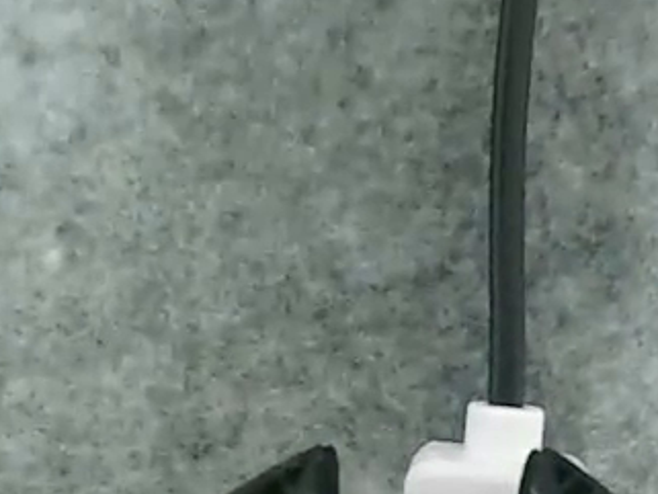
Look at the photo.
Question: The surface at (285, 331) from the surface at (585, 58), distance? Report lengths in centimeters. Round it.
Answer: 6 centimeters

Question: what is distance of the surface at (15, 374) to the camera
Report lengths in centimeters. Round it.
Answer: 15 centimeters

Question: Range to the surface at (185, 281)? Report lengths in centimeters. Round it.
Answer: 15 centimeters

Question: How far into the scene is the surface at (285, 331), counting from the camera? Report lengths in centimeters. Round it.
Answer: 15 centimeters

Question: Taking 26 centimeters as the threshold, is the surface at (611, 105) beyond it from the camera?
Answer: no

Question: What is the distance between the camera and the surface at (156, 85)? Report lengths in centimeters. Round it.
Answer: 15 centimeters

